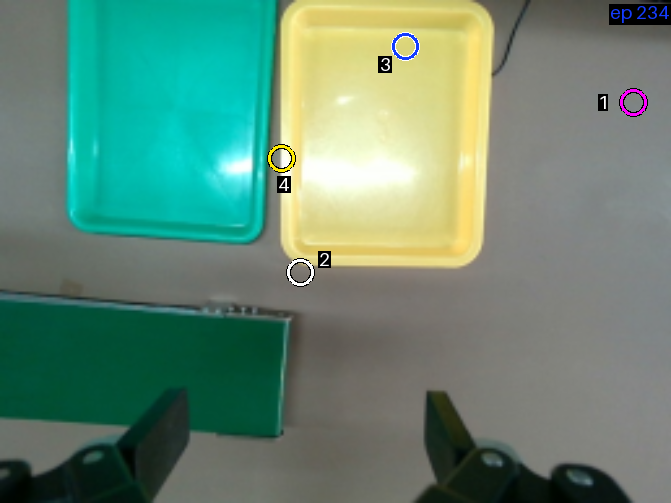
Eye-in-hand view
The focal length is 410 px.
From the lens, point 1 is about 54.5 cm away.
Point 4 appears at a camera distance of 51.9 cm.
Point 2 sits 55.8 cm from the camera.
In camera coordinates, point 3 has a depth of 52.9 cm.
